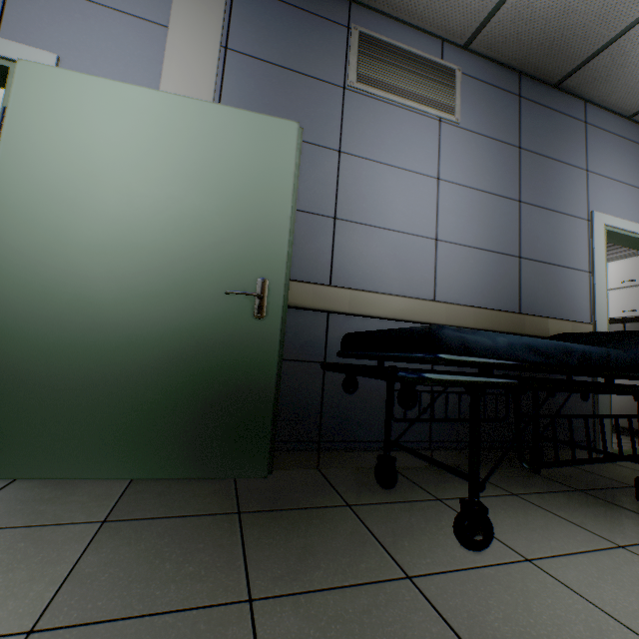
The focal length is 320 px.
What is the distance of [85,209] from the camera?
161 centimetres

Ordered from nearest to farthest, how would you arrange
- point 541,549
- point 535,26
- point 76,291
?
point 541,549 → point 76,291 → point 535,26

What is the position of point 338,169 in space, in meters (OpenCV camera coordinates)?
(0.13, -1.04, 2.21)

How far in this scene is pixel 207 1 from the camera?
6.57 ft

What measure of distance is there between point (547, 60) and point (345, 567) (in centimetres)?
387

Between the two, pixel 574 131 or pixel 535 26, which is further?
pixel 574 131

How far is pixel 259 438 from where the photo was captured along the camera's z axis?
5.49 ft

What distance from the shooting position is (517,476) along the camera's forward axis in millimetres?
2096

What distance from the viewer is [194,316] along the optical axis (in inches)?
65.6

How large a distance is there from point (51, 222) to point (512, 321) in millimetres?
3004

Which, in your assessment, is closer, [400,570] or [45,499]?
[400,570]

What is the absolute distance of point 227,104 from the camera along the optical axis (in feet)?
6.62

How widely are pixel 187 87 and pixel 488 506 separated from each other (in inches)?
113

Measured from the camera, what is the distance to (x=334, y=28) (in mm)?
2307

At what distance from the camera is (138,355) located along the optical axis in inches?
62.6

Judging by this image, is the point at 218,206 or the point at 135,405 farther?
the point at 218,206

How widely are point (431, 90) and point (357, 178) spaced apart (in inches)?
41.0

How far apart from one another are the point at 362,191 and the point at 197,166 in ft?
3.61

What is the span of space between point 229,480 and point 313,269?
1318 mm

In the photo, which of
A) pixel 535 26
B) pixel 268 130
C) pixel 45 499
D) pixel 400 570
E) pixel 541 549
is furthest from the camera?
pixel 535 26

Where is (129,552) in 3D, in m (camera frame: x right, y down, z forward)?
(-0.62, 0.76, 1.04)

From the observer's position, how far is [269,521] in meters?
1.30

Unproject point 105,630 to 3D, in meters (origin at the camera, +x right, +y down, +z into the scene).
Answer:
(-0.51, 0.73, 0.75)
